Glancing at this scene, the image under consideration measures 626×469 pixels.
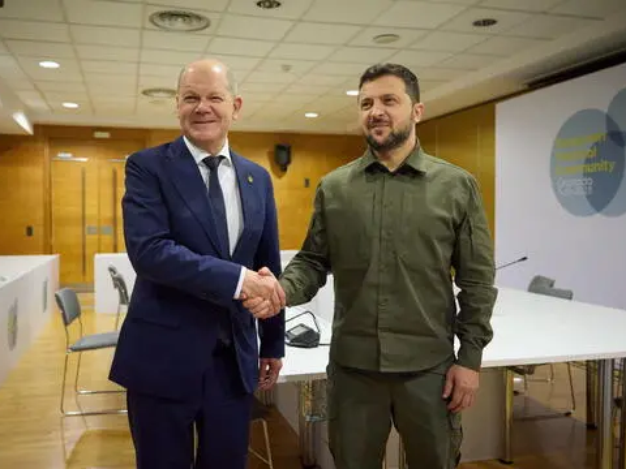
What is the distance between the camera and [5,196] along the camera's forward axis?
10054 mm

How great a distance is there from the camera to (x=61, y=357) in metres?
5.44

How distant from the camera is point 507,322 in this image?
3090 millimetres

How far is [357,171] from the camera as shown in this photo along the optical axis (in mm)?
1833

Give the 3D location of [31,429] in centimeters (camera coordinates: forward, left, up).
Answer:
(370, 181, -126)

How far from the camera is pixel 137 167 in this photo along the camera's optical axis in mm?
1550

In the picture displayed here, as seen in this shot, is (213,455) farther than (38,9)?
No

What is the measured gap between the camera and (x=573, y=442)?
3.53 meters

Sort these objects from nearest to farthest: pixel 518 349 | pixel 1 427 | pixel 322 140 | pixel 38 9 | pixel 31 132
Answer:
1. pixel 518 349
2. pixel 1 427
3. pixel 38 9
4. pixel 31 132
5. pixel 322 140

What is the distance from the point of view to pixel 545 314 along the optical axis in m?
3.35

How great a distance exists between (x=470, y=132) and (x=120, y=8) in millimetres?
5482

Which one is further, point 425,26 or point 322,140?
point 322,140

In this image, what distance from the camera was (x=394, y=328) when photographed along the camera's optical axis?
1.71 m

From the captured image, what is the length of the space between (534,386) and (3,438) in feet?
12.5

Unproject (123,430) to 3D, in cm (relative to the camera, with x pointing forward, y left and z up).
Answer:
(370, 121, -126)

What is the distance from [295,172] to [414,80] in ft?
32.1

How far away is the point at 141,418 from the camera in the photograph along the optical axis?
1.53m

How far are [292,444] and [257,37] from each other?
3.62 m

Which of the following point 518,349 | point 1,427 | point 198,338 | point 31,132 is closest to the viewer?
point 198,338

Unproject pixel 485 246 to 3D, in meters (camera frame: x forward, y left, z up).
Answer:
(1.75, -0.51, -0.04)

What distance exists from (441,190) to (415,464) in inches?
32.1

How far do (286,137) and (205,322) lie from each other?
33.0 feet
